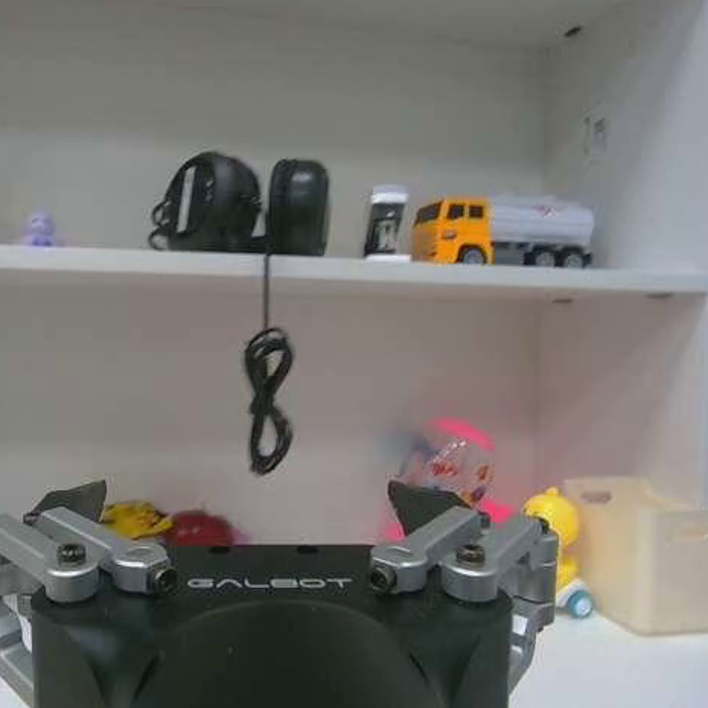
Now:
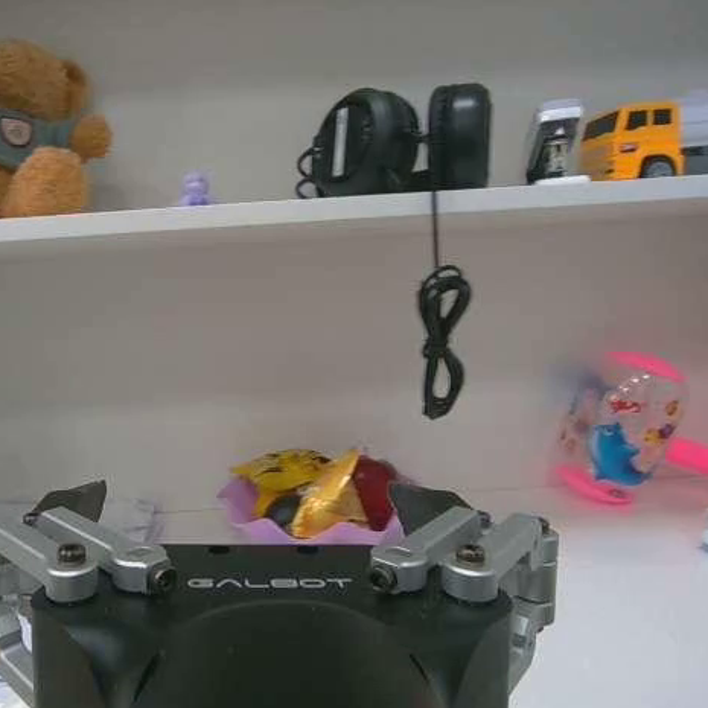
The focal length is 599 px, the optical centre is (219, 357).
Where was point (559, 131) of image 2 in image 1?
[390, 214]
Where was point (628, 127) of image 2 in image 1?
[448, 216]
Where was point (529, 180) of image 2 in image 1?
[361, 254]
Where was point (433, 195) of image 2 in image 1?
[266, 259]
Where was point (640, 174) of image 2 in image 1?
[457, 259]
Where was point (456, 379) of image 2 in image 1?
[283, 437]
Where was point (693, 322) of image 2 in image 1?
[504, 395]
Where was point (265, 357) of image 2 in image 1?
[111, 404]
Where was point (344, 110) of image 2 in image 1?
[192, 169]
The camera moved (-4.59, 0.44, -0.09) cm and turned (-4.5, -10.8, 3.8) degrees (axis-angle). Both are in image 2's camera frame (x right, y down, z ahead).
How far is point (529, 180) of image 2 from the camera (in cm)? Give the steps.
Same point in image 1: (361, 254)
Lens distortion: small
With the camera's turn undone = (361, 254) rotated by (4.5, 10.8, -3.8) degrees = (482, 182)
Shift in x = 482 - 529 = -47 px
Pixels from centre = 482 - 219 = 263 px
Depth = (focal length · move right - pixels from centre · move ahead) / shift = (599 · (-4.59) - 263 · (-0.09)) / (-47) = (-2749.41 - (-23.67)) / (-47) = -2725.74 / (-47) = 58.0 cm
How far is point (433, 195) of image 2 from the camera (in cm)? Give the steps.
Same point in image 1: (266, 259)
Lens distortion: small
With the camera's turn undone = (266, 259) rotated by (4.5, 10.8, -3.8) degrees = (376, 199)
Shift in x = 376 - 433 = -57 px
Pixels from centre = 376 - 219 = 157 px
Depth = (focal length · move right - pixels from centre · move ahead) / shift = (599 · (-4.59) - 157 · (-0.09)) / (-57) = (-2749.41 - (-14.13)) / (-57) = -2735.28 / (-57) = 48.0 cm
